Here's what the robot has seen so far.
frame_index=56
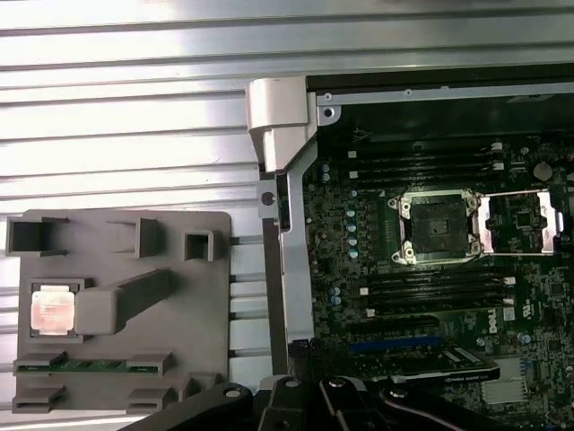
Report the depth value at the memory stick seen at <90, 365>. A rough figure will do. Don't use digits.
fourteen inches

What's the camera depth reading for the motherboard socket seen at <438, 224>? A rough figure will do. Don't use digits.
fourteen inches

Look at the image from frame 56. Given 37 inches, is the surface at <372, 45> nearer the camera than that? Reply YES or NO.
YES

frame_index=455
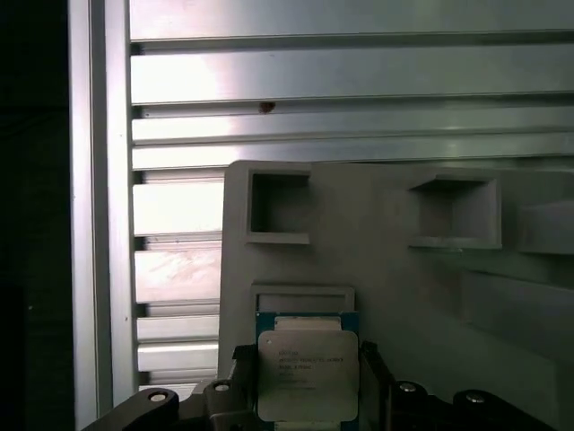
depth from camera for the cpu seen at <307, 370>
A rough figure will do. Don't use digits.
six inches

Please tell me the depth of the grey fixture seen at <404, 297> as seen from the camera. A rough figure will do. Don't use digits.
eight inches

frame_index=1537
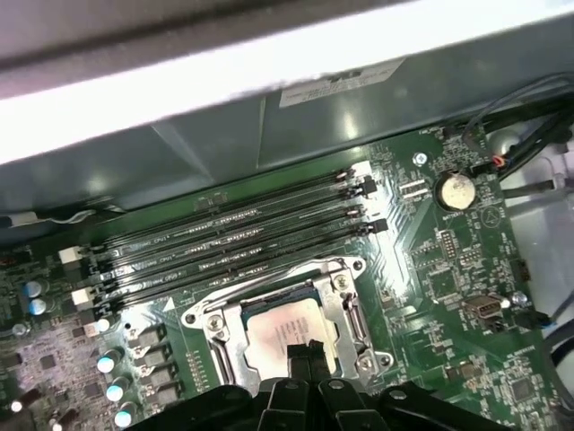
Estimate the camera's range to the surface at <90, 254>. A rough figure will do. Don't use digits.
seven inches

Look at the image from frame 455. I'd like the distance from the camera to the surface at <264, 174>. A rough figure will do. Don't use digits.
seven inches

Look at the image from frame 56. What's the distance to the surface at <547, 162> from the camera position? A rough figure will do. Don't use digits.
fifteen inches

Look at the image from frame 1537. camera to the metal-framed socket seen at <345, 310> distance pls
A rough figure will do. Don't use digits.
seven inches

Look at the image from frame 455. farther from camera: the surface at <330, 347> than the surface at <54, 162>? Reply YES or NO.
NO

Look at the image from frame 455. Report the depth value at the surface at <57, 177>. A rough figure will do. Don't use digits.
forty-one inches

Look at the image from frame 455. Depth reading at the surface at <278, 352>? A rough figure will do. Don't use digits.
six inches

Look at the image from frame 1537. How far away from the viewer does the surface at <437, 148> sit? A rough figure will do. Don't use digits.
eight inches

